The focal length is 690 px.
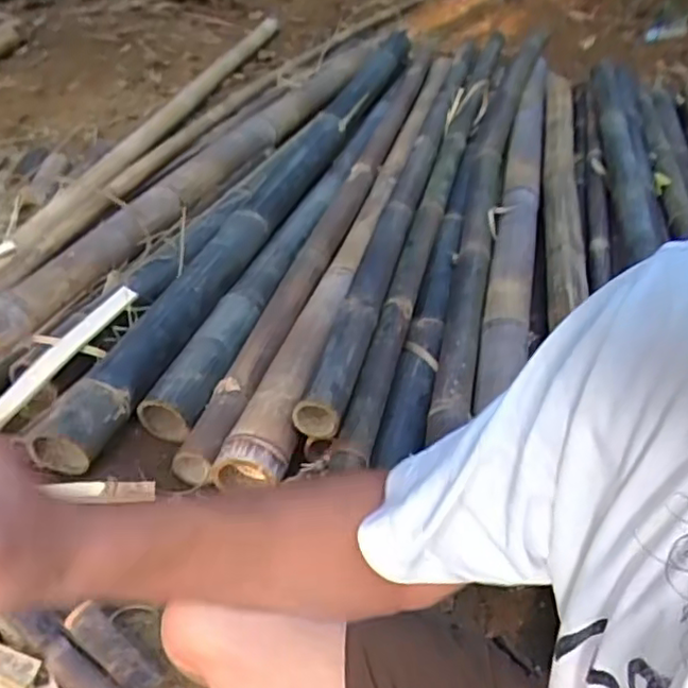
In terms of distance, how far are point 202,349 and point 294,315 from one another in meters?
0.212

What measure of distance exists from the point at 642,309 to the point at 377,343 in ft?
3.027

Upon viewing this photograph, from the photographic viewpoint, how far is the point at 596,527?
0.308 meters

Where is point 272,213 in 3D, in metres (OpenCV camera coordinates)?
(-0.165, -0.299, 1.583)

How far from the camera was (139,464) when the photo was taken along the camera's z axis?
108.7 cm

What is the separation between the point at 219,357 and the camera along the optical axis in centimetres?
120.6

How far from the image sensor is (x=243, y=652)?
538 mm

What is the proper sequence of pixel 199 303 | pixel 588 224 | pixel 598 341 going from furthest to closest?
pixel 588 224, pixel 199 303, pixel 598 341

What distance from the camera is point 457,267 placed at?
55.89 inches

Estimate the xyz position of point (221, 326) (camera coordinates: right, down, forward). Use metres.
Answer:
(-0.226, -0.032, 1.269)

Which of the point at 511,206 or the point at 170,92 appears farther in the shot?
the point at 170,92

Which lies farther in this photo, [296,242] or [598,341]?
[296,242]

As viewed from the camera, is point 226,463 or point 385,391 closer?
point 226,463

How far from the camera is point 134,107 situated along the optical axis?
259.2cm

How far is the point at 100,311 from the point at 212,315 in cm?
19.8

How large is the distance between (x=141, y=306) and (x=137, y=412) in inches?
11.04

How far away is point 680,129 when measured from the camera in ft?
6.884

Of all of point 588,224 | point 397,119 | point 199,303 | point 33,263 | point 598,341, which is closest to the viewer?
point 598,341

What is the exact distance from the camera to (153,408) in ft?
3.509

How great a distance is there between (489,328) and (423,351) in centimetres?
12.6

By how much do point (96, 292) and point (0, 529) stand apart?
1.172m

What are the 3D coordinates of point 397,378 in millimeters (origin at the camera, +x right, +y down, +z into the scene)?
(90, 58, 1154)

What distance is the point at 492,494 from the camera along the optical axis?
34.7 cm
